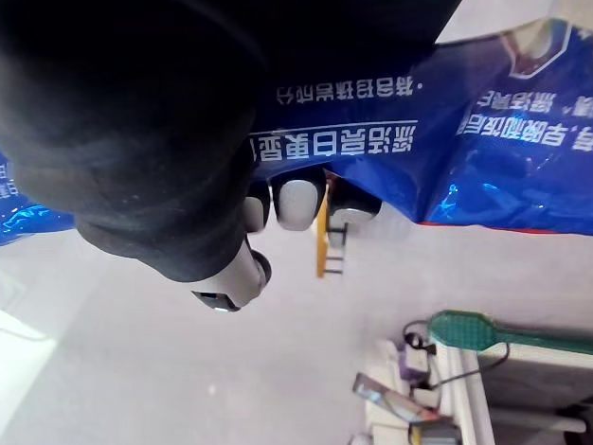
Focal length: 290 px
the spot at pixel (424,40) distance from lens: 8.4 cm
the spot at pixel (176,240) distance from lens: 7.3 cm
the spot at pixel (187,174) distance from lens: 6.0 cm
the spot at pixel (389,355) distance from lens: 100.0 cm
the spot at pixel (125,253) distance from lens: 7.5 cm
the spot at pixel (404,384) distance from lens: 93.0 cm
